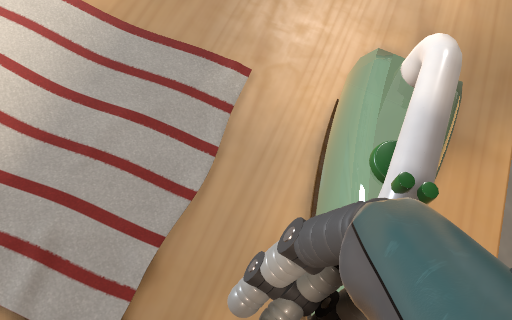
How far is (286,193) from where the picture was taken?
1.497 ft

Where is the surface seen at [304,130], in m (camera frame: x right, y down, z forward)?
(0.049, -0.030, 0.492)

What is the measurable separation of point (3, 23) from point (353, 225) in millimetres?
484

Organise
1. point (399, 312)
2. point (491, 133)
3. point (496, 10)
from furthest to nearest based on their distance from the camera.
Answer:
point (496, 10)
point (491, 133)
point (399, 312)

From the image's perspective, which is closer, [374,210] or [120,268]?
[374,210]

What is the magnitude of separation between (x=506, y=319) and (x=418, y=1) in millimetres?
591

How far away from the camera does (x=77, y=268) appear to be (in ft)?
1.299

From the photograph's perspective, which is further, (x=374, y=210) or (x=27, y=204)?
(x=27, y=204)

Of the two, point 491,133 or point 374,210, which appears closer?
point 374,210

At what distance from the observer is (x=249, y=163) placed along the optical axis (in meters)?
0.465

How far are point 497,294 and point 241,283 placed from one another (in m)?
0.123

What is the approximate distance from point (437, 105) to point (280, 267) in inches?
8.46

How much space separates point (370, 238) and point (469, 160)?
42.8 centimetres

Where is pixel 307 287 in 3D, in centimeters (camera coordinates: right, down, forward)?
(2.1, 5.2, 19.9)

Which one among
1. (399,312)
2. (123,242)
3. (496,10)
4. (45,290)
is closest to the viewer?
(399,312)

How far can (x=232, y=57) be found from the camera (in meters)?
0.521

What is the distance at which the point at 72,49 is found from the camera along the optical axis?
1.622ft

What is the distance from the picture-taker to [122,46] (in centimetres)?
50.6

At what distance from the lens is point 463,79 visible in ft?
1.826

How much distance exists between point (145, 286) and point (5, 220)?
128 millimetres

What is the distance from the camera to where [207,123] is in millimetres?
478

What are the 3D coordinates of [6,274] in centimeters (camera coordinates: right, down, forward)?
(-19.6, 9.0, 38.6)

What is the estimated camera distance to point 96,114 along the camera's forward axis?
0.464m
